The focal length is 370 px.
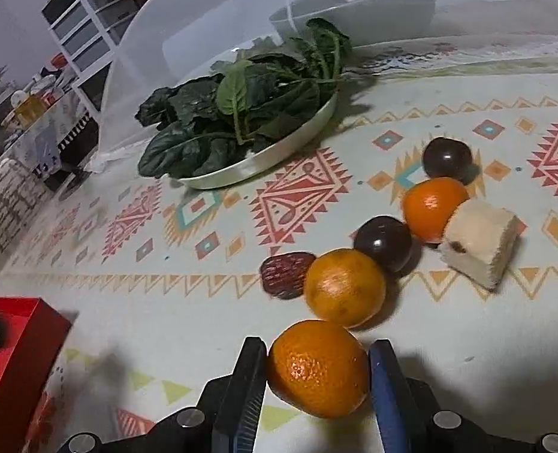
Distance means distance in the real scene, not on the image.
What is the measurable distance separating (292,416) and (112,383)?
125 mm

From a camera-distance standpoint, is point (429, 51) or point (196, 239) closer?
point (196, 239)

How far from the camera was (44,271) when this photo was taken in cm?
37.4

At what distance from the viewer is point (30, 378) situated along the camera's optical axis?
0.22m

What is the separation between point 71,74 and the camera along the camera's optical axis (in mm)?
1416

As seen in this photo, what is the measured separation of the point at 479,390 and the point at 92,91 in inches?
69.29

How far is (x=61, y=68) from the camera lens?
5.060ft

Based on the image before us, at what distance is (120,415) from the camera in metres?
0.17

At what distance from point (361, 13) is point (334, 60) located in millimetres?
53

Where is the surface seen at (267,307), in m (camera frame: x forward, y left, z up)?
(0.184, 0.006, -0.041)

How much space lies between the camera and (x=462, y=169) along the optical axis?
0.569ft

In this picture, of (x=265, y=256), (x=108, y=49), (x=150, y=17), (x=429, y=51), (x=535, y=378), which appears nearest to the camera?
(x=535, y=378)

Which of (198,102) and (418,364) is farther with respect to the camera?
(198,102)

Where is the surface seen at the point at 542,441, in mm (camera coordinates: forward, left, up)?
(55, -58, -47)

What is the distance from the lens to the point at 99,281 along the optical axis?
286 millimetres

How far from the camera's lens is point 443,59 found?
27.4cm

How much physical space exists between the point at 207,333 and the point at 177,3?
46.1cm

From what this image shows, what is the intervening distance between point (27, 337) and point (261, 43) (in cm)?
44.2

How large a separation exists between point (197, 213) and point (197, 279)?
74 millimetres

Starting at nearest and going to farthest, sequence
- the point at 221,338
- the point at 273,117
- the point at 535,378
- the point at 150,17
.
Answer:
1. the point at 535,378
2. the point at 221,338
3. the point at 273,117
4. the point at 150,17

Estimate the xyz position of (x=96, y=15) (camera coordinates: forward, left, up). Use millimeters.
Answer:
(1163, 741, 845)

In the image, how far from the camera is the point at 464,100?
24.0 cm
